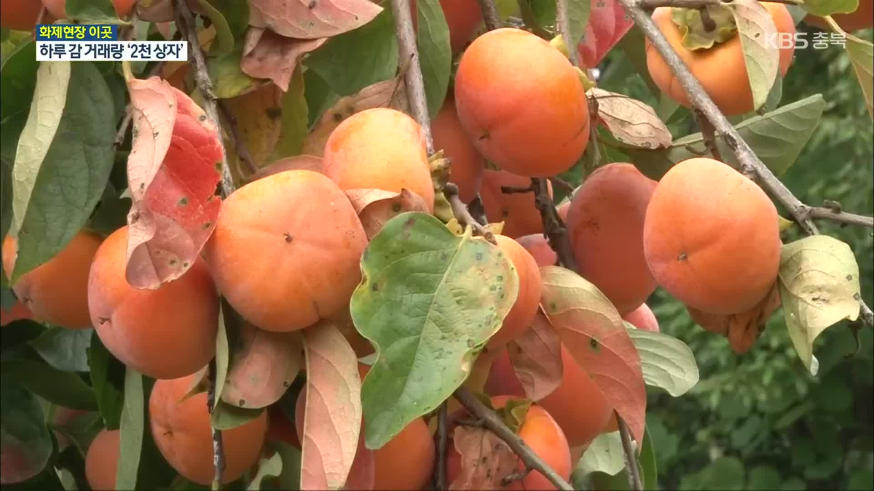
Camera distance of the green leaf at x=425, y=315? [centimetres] 65.9
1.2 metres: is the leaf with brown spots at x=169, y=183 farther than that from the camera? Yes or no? no
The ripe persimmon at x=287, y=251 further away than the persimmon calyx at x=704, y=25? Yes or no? no
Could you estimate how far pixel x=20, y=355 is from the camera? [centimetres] 105.3
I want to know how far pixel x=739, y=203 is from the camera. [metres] 0.709
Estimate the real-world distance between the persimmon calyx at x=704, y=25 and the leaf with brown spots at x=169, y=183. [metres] 0.299
